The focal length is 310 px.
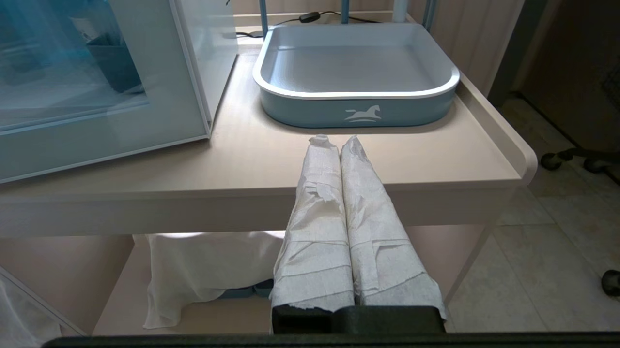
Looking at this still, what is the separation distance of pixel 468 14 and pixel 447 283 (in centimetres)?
77.1

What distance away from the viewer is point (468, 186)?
41.9 cm

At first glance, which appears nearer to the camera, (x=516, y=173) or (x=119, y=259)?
(x=516, y=173)

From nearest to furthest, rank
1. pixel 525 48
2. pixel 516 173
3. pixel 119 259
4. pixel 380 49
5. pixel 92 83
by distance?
1. pixel 516 173
2. pixel 92 83
3. pixel 380 49
4. pixel 119 259
5. pixel 525 48

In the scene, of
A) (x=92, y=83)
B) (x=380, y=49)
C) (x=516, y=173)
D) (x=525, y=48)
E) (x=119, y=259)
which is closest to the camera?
(x=516, y=173)

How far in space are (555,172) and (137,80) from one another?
1.97 metres

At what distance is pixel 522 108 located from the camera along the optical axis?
213.9 cm

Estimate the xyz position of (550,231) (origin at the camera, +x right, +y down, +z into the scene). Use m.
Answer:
(1.089, 0.252, 1.410)

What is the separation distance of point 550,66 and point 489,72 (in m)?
1.39

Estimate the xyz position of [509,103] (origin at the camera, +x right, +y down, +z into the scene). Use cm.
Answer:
(140.0, -51.3, 218.9)

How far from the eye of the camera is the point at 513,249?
134.9 cm

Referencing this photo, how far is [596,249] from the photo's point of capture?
1.34m

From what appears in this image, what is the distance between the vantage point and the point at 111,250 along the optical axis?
2.734 feet

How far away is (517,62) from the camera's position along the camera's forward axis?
1987 mm

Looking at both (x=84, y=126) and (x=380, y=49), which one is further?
(x=380, y=49)

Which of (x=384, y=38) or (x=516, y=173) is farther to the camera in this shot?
(x=384, y=38)

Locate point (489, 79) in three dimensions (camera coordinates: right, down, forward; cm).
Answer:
(60.6, -32.6, 105.4)

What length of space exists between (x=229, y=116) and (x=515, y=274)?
4.322ft

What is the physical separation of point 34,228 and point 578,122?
2.44 m

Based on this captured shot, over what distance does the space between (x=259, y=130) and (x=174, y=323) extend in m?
0.57

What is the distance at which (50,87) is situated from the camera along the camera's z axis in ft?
1.68

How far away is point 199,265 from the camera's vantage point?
71.3 cm

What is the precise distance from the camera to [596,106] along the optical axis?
1715 millimetres
